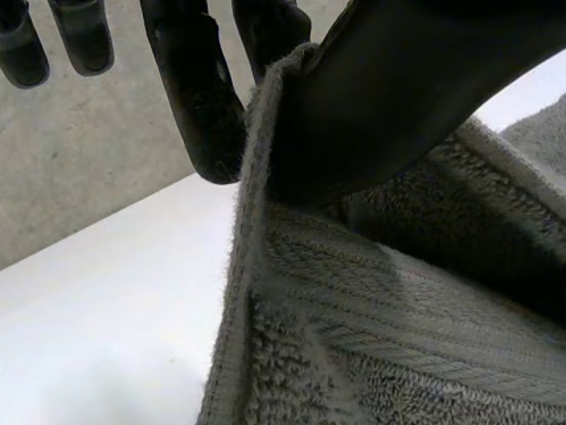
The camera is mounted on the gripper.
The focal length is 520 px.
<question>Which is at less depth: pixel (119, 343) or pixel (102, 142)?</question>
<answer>pixel (119, 343)</answer>
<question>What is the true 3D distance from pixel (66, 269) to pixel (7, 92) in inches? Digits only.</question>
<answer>8.7</answer>
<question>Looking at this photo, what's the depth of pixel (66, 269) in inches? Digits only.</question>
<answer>21.3</answer>
